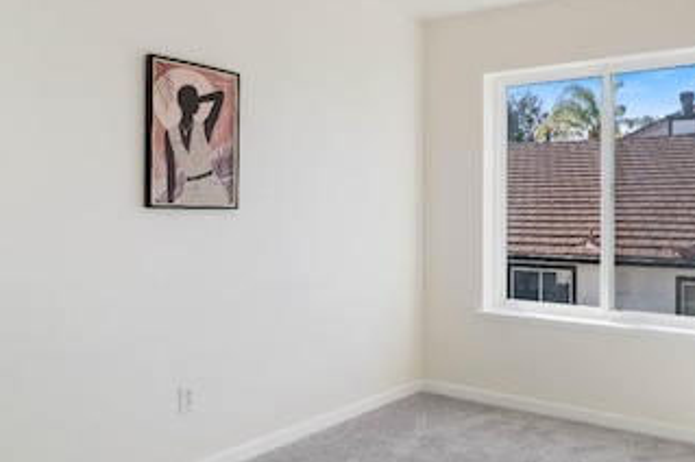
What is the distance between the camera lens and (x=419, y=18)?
14.2 ft

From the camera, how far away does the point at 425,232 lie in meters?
4.43

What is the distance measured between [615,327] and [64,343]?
2644 mm

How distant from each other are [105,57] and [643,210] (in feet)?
9.13

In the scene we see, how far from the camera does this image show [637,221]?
141 inches

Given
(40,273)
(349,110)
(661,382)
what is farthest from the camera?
(349,110)

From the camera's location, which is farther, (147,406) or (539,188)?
(539,188)

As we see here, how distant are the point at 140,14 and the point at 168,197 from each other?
77 centimetres

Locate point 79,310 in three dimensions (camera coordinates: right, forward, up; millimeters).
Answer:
(-1002, 2850, -305)

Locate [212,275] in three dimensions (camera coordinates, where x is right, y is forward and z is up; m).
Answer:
(-0.60, 3.29, -0.20)

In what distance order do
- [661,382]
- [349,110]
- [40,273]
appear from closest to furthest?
[40,273], [661,382], [349,110]

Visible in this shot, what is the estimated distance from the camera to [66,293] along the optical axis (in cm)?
281

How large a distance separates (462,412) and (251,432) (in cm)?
125

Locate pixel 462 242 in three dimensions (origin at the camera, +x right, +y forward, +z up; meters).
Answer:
(0.76, 4.24, -0.08)

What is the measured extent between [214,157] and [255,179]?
278 mm

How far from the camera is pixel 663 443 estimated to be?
3.23 metres

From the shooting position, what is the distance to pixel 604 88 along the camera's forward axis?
12.1 feet

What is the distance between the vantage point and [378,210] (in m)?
4.13

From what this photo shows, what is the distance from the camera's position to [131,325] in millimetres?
3010

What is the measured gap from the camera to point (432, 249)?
14.4ft

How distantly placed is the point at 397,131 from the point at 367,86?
39cm

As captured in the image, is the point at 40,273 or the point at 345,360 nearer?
the point at 40,273
